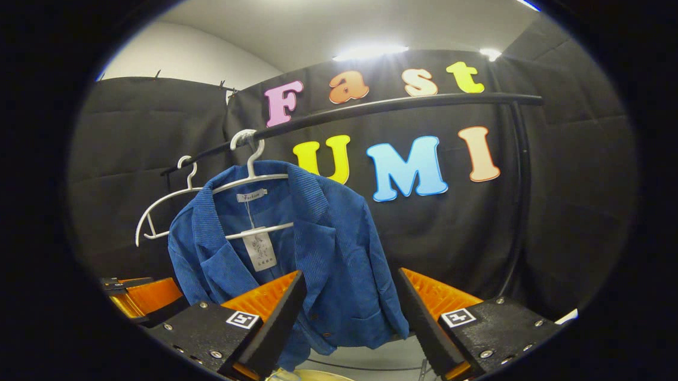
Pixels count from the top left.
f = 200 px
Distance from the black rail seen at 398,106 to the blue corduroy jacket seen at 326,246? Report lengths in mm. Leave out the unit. 261
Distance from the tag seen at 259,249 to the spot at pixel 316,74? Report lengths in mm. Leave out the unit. 1178
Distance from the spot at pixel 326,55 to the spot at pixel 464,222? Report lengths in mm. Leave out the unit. 3015
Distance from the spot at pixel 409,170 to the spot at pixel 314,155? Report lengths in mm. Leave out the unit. 521
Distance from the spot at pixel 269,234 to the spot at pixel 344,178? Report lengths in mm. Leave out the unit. 733
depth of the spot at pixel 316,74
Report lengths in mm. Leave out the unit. 1006
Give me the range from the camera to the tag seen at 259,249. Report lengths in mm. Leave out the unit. 310
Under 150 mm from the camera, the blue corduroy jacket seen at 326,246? no
